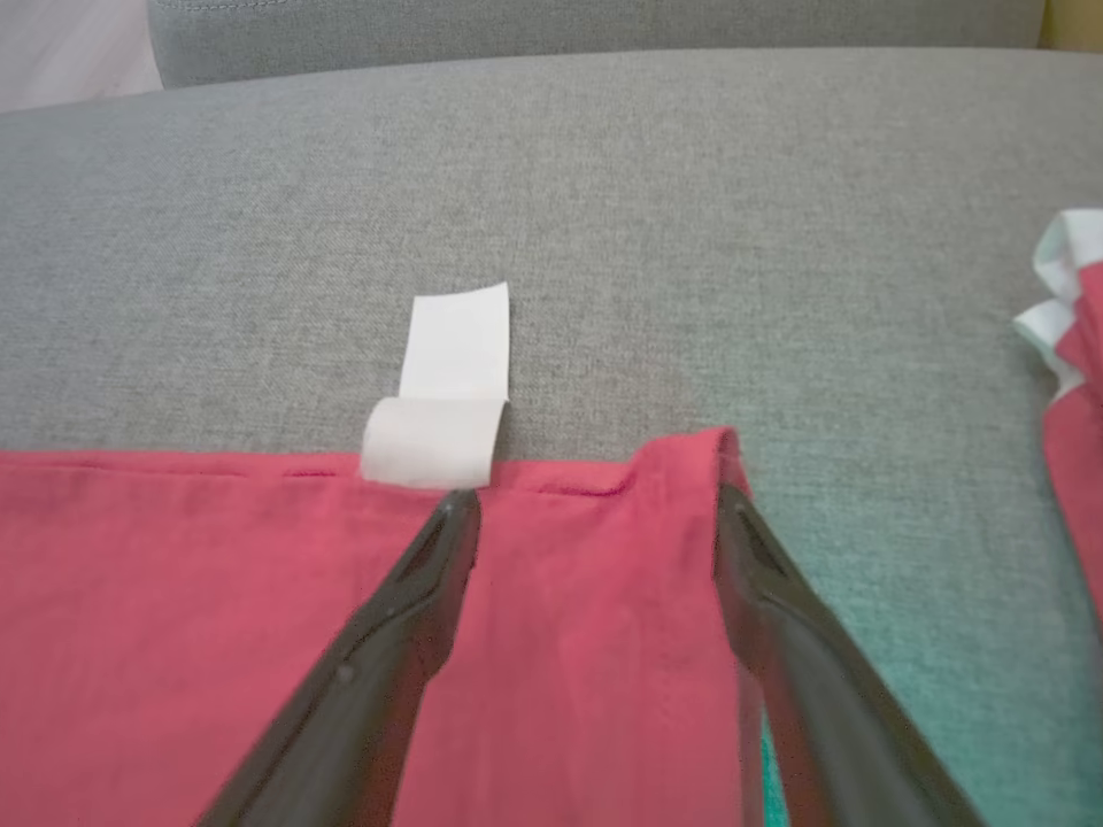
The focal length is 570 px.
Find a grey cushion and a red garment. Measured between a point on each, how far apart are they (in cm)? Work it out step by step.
Grey cushion: pixel (222, 38), depth ≈ 32.7 cm
Red garment: pixel (105, 599), depth ≈ 11.9 cm
Difference in the image plane ≈ 30.4 cm
Depth difference = 32.7 − 11.9 = 20.8 cm
Straight-line distance = √(difference in the image plane² + depth difference²) = √(30.4² + 20.8²) = 36.8 cm
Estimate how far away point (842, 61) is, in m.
0.194
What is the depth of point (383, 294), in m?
0.150
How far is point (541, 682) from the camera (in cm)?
10.5
